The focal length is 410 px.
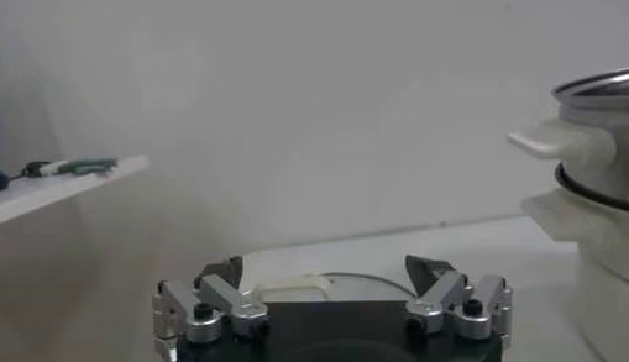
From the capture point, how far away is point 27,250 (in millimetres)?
795

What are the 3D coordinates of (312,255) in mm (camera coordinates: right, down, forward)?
(-4, 117, 649)

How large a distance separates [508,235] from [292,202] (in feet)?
1.117

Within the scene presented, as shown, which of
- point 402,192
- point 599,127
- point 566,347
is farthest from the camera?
point 402,192

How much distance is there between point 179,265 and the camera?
758mm

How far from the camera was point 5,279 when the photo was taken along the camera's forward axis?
818 millimetres

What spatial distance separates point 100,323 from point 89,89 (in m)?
0.462

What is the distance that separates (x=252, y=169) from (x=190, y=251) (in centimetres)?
19.9

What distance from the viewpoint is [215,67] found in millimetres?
665

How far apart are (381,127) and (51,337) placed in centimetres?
79.6

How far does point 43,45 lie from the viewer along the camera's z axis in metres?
0.694

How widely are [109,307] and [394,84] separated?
0.688 metres

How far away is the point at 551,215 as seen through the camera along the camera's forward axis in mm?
305

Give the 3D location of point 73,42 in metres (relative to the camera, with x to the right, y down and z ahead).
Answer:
(-0.421, -0.241, 0.686)

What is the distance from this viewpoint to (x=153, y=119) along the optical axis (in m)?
0.699

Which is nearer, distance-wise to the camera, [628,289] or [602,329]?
[628,289]

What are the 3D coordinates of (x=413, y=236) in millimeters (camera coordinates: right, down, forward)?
(157, 88, 655)

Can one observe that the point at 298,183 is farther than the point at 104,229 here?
No

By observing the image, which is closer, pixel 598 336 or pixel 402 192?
pixel 598 336

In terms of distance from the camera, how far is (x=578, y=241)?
0.282 metres

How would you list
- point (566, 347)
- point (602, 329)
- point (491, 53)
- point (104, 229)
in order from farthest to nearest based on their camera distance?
point (104, 229) → point (491, 53) → point (566, 347) → point (602, 329)

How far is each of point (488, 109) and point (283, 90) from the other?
323mm

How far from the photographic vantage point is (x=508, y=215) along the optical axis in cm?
66.1
